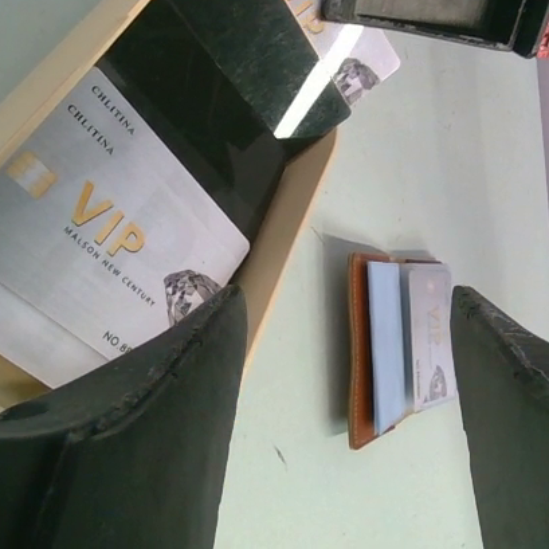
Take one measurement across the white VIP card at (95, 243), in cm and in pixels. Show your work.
Physical size ~ 6.3 cm
Edge pixels: (36, 309), (175, 157)
Apparent size = sqrt((175 - 36)**2 + (309 - 157)**2) = 206 px
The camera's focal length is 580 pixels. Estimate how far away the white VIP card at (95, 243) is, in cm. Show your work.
Depth = focal length * physical size / apparent size = 580 * 6.3 / 206 = 17.7 cm
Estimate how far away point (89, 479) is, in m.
0.061
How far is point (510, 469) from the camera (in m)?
0.093
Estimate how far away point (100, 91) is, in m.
0.170
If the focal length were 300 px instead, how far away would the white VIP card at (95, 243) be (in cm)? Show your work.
Depth = focal length * physical size / apparent size = 300 * 6.3 / 206 = 9.2 cm
